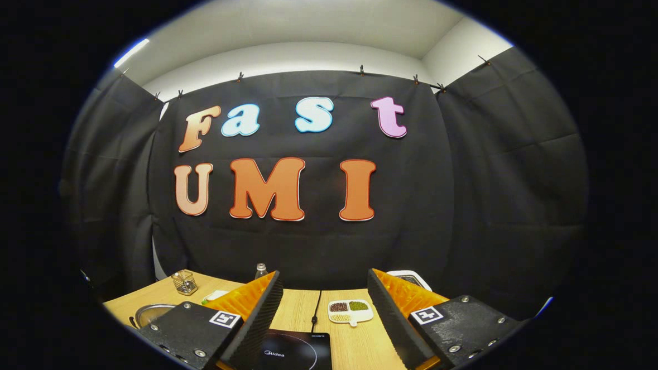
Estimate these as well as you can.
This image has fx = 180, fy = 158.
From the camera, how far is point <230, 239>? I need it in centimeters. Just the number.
68.7

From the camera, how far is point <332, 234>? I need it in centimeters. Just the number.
71.6

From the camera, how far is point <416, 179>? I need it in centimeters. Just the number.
75.8

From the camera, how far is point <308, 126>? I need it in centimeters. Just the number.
77.1

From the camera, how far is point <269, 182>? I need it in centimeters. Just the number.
72.7

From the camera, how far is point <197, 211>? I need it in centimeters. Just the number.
66.8

